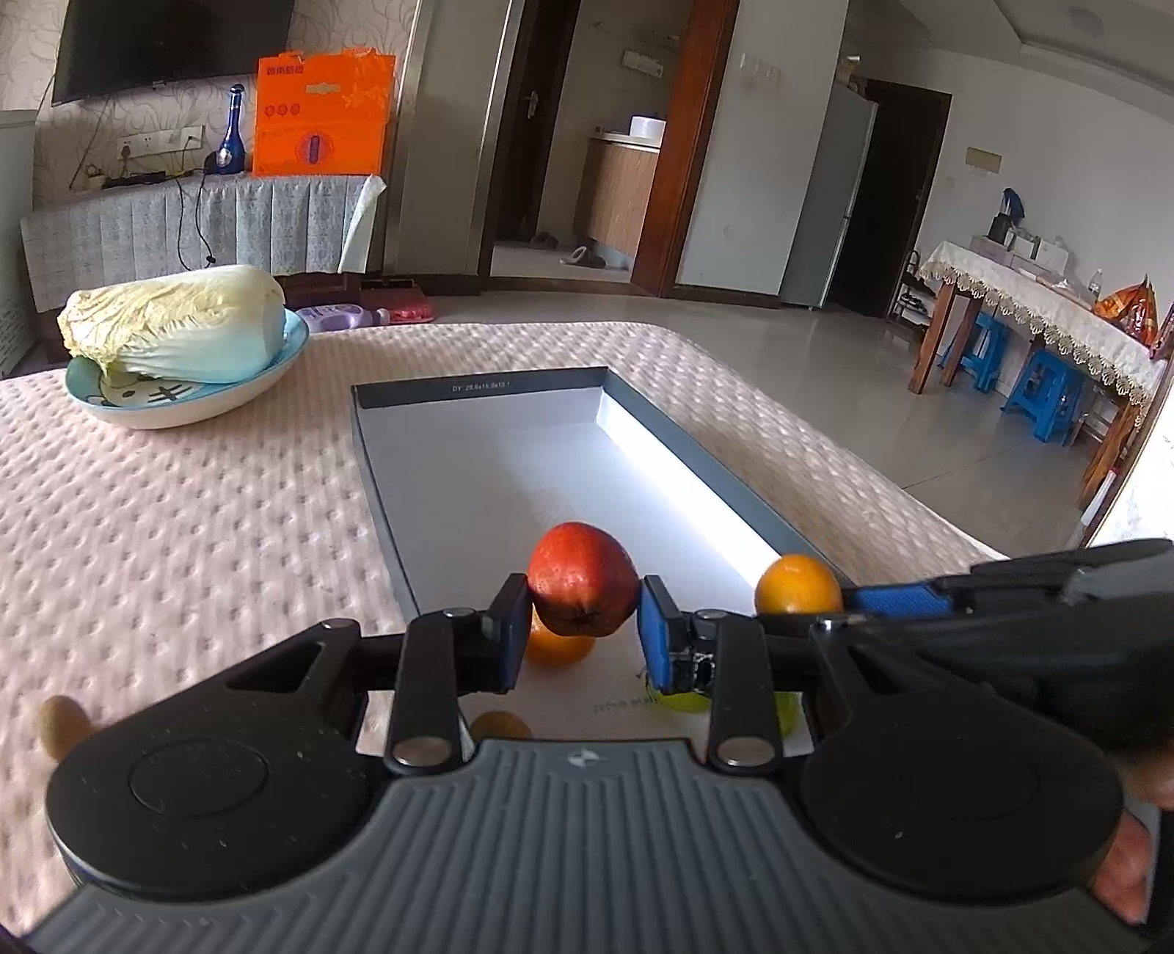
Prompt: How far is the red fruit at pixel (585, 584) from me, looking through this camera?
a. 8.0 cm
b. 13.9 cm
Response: b

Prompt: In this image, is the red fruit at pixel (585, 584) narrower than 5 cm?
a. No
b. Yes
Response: b

